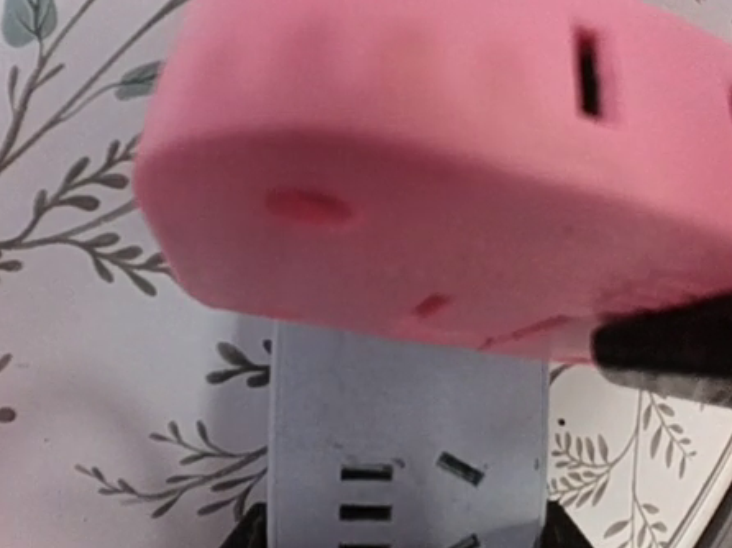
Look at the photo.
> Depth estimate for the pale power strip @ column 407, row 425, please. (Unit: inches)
about 3.2 inches
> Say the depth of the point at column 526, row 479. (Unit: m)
about 0.083 meters
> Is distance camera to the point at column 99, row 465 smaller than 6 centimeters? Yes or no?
no
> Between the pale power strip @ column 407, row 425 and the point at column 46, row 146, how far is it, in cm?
about 8.9 centimeters
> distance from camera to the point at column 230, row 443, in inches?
about 4.1 inches
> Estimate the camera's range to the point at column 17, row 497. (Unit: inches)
about 3.5 inches
